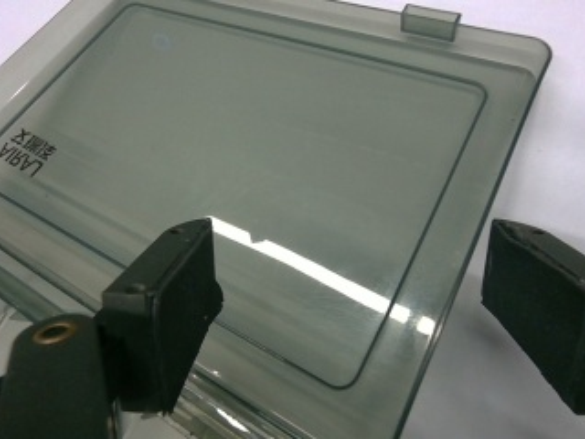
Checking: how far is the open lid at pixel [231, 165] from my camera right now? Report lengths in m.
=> 0.153 m
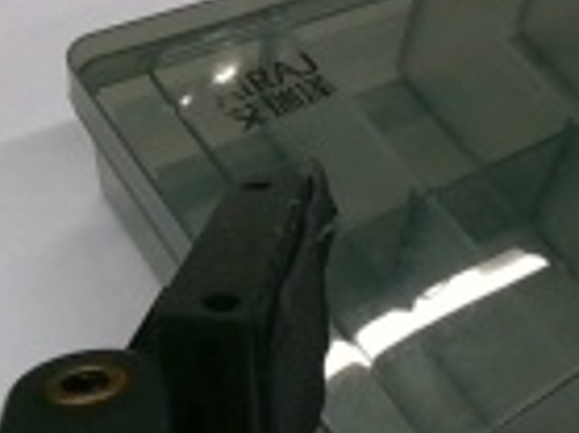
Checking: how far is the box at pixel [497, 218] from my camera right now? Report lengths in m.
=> 0.227 m
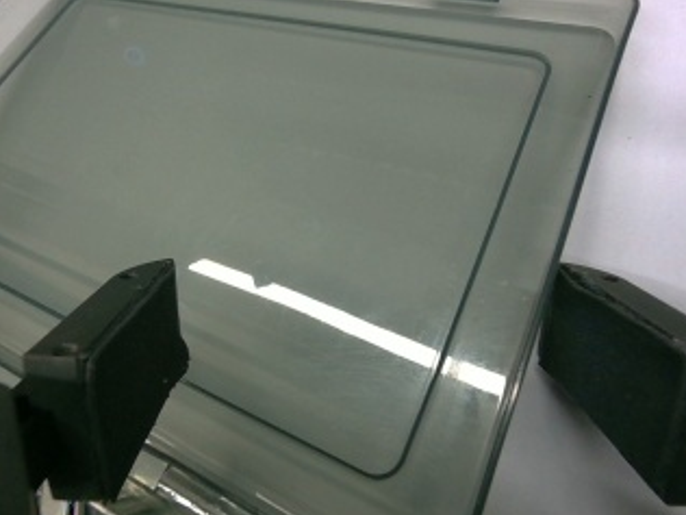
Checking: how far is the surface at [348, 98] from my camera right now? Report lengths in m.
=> 0.134 m
